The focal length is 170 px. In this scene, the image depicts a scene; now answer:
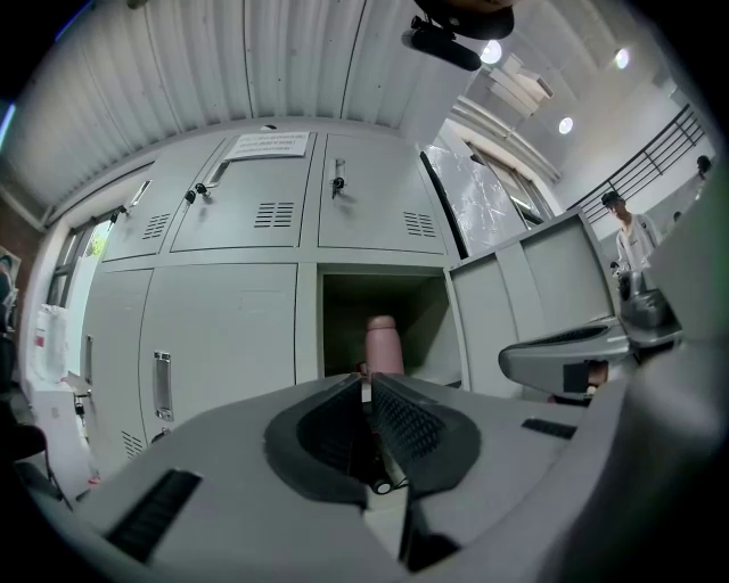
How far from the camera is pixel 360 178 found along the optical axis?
35.6 cm

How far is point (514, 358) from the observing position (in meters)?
0.090

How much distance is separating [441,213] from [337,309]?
18.10 inches

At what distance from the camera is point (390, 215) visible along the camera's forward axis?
33.3 centimetres

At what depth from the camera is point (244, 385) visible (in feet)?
0.604

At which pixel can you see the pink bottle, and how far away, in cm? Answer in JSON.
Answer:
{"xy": [384, 345], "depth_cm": 33.1}

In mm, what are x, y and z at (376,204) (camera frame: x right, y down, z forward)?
(24, -178, 336)

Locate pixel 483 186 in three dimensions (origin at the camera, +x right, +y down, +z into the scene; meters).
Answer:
(0.474, -0.414, 0.546)

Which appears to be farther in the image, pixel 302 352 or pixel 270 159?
pixel 270 159

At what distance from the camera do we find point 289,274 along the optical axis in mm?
249

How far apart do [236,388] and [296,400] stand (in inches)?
7.72

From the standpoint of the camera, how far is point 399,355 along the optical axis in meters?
0.338

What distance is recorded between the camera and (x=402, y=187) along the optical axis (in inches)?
14.82

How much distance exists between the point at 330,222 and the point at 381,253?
4.21 inches

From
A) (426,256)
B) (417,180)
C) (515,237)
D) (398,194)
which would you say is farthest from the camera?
(417,180)

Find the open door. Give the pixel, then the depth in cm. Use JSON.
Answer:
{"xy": [517, 296], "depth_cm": 20.8}

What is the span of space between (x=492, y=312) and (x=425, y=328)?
9.37 inches

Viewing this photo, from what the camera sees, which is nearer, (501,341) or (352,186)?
(501,341)

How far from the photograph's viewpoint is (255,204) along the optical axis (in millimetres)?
277
